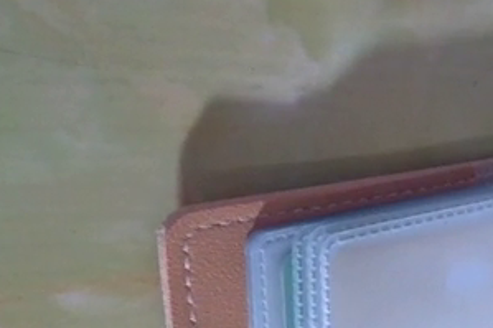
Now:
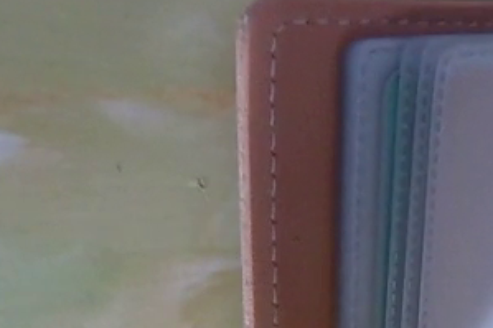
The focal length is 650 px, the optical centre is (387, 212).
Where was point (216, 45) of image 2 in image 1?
[147, 241]
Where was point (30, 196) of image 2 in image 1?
out of view
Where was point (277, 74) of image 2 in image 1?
[192, 266]
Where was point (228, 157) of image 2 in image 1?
[163, 321]
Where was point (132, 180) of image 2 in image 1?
out of view
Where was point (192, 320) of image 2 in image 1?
out of view
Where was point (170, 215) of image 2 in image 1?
out of view
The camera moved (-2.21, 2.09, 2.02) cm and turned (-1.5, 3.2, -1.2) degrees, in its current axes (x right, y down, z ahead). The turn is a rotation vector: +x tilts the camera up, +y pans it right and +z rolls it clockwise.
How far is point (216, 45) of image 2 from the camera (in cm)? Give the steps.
In image 1: (147, 241)
Lens distortion: small
Corrected for the turn = (147, 241) rotated by (1.5, -3.2, 1.2) degrees = (105, 219)
Parallax in y = 219 − 45 = 174 px
Pixels from centre = 219 − 212 = 7 px
Depth = (focal length × move down − pixels from centre × move ahead) / parallax = (650 × 2.09 − 7 × 2.02) / 174 = (1358.5 − 14.14) / 174 = 1344.36 / 174 = 7.7 cm
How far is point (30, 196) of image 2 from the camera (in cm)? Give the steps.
In image 1: out of view, so can't triangulate
Depth by eye ≈ 7.1 cm
